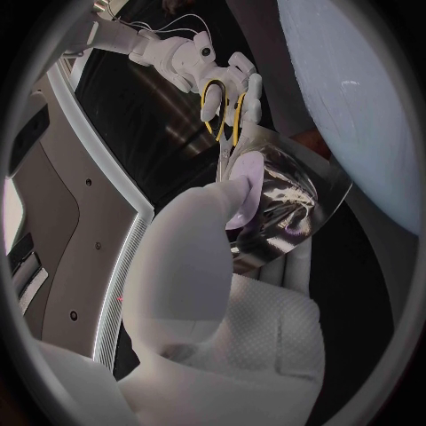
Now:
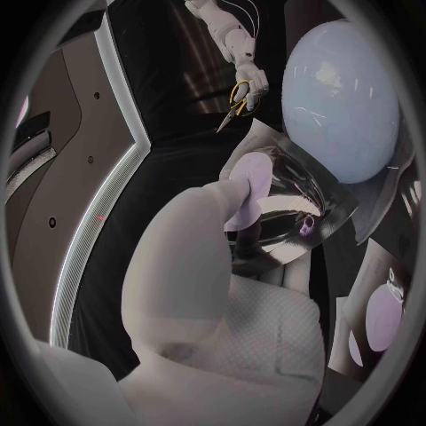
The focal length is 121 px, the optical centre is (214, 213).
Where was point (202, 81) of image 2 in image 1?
[183, 124]
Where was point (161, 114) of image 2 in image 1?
[155, 175]
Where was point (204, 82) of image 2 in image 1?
[185, 124]
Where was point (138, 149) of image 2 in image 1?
[143, 217]
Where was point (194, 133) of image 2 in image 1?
[192, 179]
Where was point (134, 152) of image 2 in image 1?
[139, 221]
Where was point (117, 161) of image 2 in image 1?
[125, 237]
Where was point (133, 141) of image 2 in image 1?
[135, 211]
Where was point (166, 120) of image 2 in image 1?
[161, 178]
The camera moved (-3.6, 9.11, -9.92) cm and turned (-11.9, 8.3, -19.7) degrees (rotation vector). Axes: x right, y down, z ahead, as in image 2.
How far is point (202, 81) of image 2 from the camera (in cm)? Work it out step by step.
Match in image 1: (183, 124)
Lens distortion: too large to triangulate
Depth ≈ 89.9 cm
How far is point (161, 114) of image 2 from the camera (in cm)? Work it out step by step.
Match in image 1: (155, 175)
Lens distortion: too large to triangulate
Depth ≈ 122.4 cm
